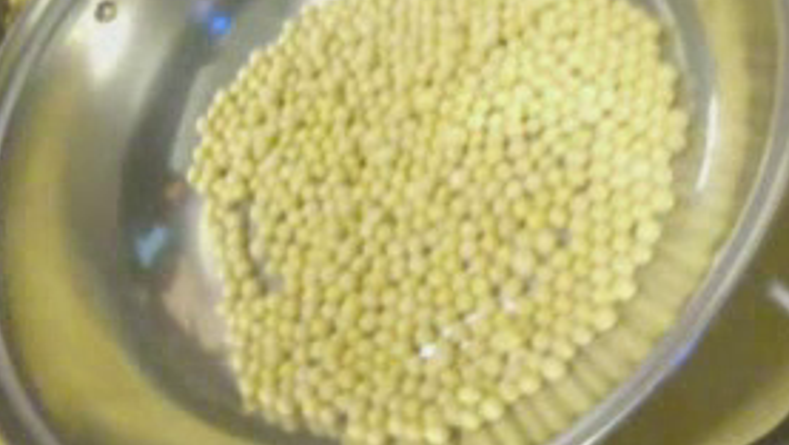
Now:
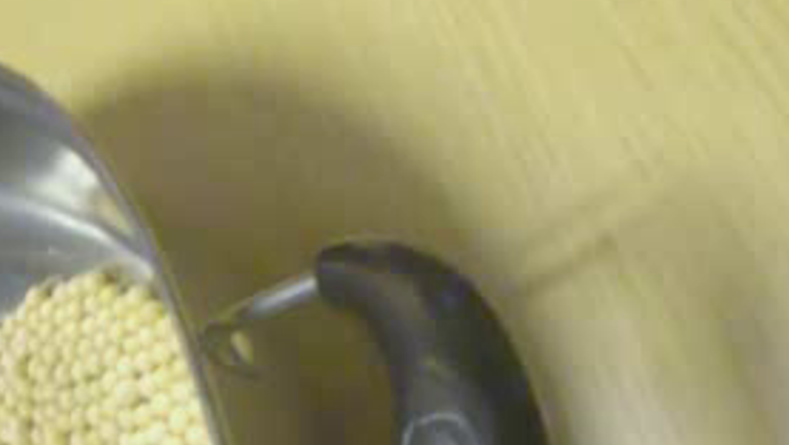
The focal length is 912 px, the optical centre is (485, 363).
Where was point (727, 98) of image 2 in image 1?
out of view
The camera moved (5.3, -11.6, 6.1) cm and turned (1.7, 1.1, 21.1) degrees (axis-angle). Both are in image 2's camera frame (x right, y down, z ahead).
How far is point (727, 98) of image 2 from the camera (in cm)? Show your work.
Match in image 1: out of view, so can't triangulate
Depth ≈ 16.6 cm
